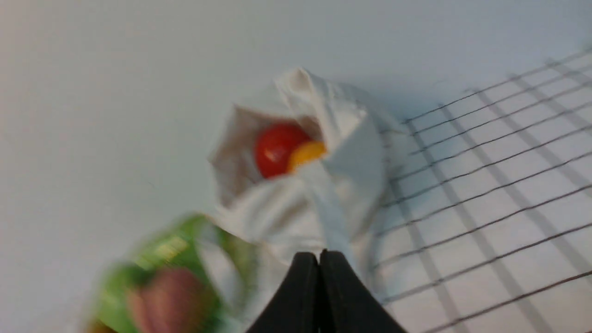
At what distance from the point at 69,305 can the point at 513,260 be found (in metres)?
0.691

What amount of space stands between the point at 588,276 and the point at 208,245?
36.3cm

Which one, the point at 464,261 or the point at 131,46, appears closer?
the point at 464,261

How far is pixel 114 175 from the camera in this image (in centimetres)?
60.9

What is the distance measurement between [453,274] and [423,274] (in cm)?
2.7

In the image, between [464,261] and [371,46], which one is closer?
[464,261]

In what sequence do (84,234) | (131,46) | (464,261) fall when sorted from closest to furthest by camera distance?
(464,261)
(131,46)
(84,234)

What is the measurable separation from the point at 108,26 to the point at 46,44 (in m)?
0.077

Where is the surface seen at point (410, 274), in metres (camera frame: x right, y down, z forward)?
(0.107, 0.096, 0.391)

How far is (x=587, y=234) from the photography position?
1.083ft

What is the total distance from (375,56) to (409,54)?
45 mm

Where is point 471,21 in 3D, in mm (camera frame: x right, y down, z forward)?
(226, -193, 544)

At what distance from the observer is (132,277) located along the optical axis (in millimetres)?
468

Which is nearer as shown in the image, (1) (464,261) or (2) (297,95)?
(1) (464,261)

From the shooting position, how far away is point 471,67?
0.577 meters

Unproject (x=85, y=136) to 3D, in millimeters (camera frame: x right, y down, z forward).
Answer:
(-275, -45, 552)

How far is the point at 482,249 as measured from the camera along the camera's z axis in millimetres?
372

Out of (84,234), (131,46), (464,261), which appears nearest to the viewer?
(464,261)

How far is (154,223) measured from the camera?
0.670 metres

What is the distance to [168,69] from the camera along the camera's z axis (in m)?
0.516

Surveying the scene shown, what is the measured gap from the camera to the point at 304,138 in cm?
53.6

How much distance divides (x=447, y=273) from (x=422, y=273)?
22 mm

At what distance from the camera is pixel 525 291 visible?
32.0cm
